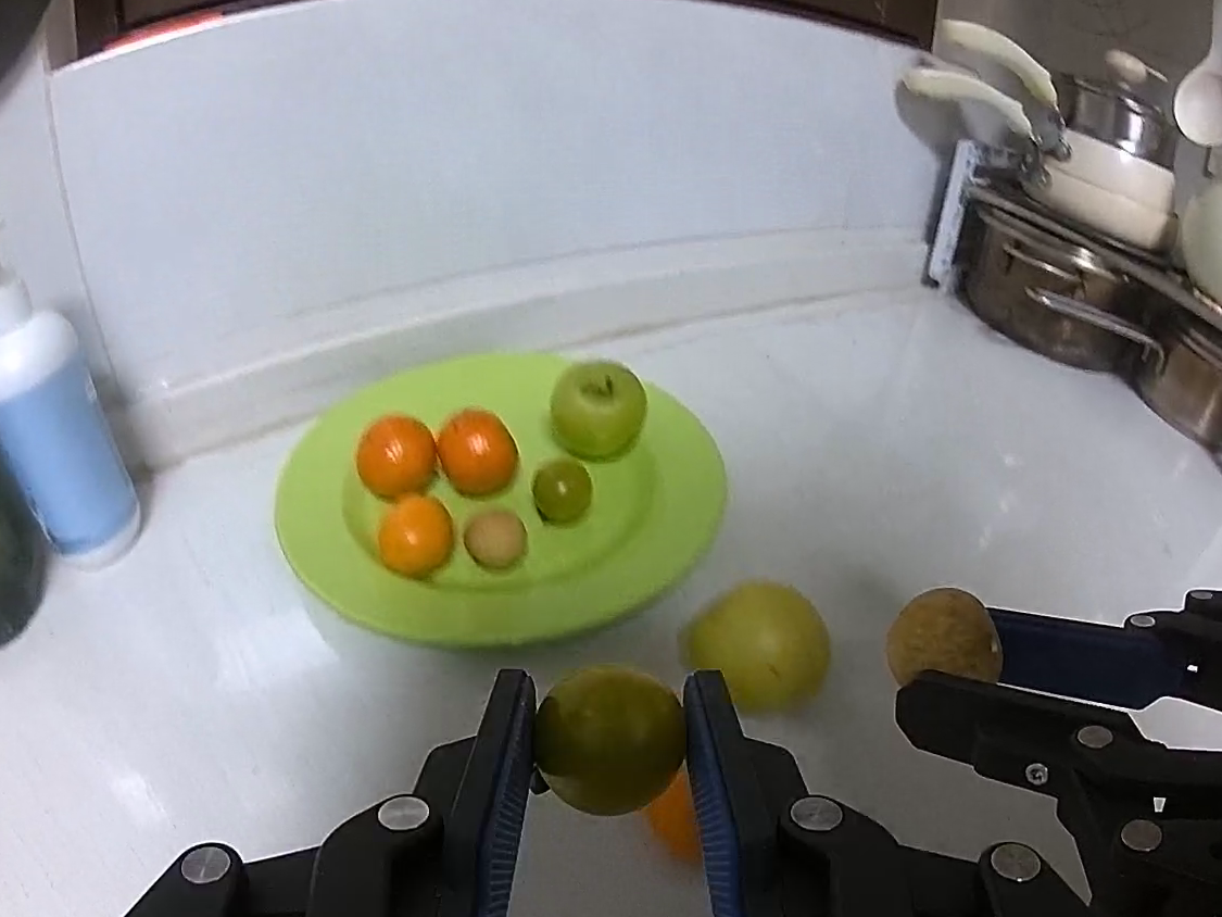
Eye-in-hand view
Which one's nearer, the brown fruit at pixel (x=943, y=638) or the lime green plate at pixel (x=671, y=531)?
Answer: The brown fruit.
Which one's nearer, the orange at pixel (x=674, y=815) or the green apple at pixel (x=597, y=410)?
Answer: The orange.
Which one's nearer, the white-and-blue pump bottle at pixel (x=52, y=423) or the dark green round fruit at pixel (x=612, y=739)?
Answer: The dark green round fruit.
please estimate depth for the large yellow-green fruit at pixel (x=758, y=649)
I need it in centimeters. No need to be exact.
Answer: 22 centimeters.
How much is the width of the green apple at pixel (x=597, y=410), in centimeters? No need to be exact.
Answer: 5 centimeters.
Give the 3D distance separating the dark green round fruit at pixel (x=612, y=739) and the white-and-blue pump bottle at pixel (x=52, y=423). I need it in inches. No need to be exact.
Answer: 11 inches.
